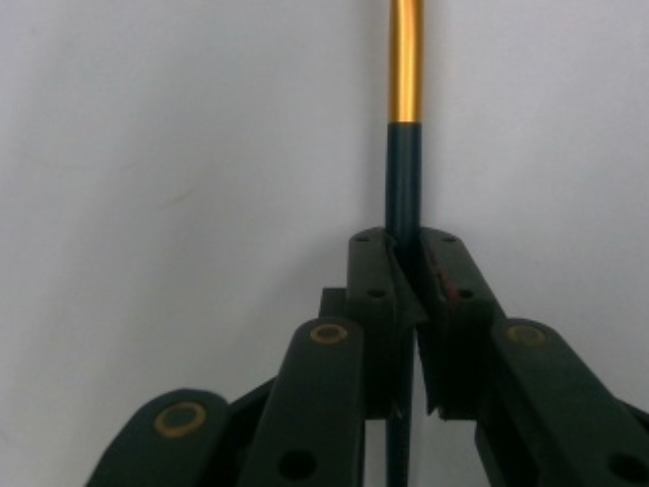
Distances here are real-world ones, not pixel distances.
- what is distance between the point at (x=362, y=193) and the point at (x=556, y=201)
Roughly is fine. Say it as you would aloud.
- five centimetres
- What's the z-distance of the point at (x=106, y=226) from the camera? Roughly is fine. Say it as you would aloud.
- twelve centimetres
- Depth of the point at (x=179, y=159) from the viewer? Roughly is fine. Say it as you would aloud.
- eleven centimetres
- From the camera, how far is the point at (x=74, y=45)? Roughly is fine. Say it as you would aloud.
- eleven centimetres
